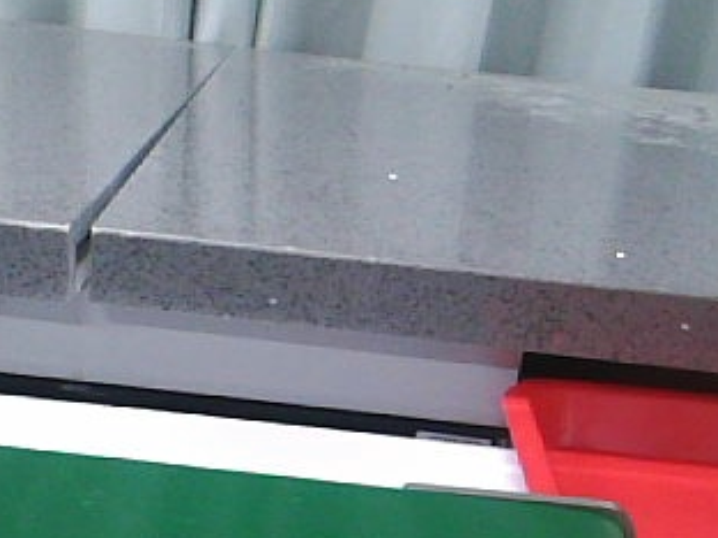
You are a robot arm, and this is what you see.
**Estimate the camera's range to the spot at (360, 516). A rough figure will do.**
36 centimetres.

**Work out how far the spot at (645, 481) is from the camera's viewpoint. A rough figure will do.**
54 centimetres.

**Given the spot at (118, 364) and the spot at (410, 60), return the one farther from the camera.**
The spot at (410, 60).

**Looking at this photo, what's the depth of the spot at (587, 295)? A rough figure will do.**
53 centimetres.

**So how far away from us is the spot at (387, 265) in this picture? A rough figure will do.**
53 centimetres.

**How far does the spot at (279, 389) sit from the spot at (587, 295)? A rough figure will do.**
16 centimetres.

